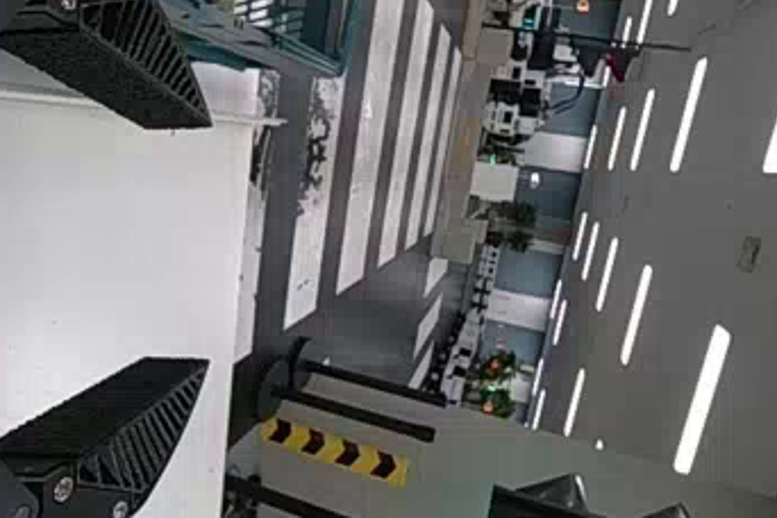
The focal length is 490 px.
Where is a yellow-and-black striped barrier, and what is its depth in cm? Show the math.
Position in the image: (323, 446)
Endpoints: (262, 426), (404, 473)
Apparent size = √((404 − 262)² + (473 − 426)²) = 150 px
Actual size ≈ 77.4 cm
Depth = focal length × actual size / apparent size = 490 × 77.4 / 150 = 252.8 cm
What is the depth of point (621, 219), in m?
7.92
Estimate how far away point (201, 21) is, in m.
0.26
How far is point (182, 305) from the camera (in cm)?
53.0
